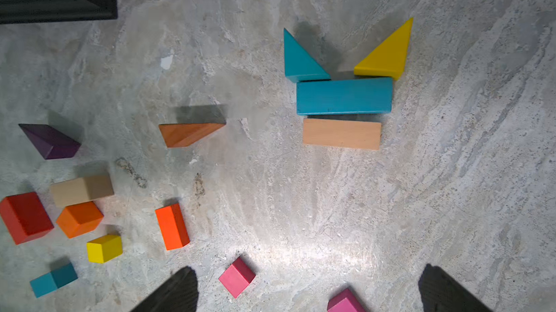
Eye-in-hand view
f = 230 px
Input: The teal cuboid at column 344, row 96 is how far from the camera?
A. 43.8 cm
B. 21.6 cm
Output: B
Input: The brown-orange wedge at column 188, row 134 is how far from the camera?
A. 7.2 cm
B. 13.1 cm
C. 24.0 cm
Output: C
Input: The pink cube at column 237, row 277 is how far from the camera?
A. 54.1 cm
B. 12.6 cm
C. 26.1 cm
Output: C
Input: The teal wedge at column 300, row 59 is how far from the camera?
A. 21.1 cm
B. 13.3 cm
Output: A
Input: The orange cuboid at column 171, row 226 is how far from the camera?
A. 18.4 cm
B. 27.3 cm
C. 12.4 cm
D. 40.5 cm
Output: B
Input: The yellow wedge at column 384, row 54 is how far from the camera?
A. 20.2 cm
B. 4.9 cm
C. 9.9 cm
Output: A
